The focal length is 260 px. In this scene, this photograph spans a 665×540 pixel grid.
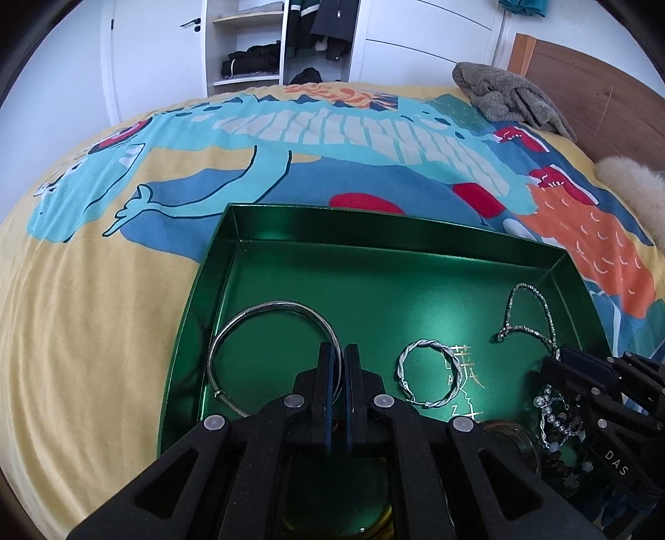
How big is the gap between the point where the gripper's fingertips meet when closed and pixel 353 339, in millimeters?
11

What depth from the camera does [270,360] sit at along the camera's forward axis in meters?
0.124

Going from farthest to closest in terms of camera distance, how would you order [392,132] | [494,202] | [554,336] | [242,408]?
[392,132] → [494,202] → [554,336] → [242,408]

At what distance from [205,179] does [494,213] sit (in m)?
0.291

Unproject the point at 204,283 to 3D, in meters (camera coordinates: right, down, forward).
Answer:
(-0.068, 0.000, 0.117)

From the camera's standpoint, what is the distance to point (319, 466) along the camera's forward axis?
0.094m

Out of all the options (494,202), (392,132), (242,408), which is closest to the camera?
(242,408)

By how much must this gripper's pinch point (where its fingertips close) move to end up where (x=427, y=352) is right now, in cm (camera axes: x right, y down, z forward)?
(5.1, 0.5, 0.5)

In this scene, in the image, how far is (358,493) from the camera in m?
0.087

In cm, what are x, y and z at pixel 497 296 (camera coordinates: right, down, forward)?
(12.1, 1.0, 16.7)

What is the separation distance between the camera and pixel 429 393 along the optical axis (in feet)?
0.399

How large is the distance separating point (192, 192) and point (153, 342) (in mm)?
150

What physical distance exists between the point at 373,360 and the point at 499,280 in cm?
12.8

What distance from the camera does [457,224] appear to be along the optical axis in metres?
0.161

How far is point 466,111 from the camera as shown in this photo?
496mm

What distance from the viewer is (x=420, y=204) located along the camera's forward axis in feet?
0.705

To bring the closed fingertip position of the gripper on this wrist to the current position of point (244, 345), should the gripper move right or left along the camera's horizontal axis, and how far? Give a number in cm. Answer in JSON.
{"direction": "left", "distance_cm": 4.9}

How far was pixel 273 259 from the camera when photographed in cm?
16.2

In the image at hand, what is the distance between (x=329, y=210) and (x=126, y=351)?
0.504ft

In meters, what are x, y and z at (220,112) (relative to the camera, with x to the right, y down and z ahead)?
(-0.229, -0.331, 0.376)

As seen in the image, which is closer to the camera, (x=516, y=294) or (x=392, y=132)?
(x=516, y=294)

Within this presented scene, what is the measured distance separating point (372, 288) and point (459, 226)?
0.077 metres

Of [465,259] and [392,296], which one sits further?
[465,259]

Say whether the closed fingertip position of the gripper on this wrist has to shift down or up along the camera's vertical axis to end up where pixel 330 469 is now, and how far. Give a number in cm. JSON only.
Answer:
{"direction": "down", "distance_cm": 5.0}

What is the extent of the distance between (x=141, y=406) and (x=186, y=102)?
806mm

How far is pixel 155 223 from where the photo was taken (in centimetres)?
17.2

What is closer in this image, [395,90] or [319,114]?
[319,114]
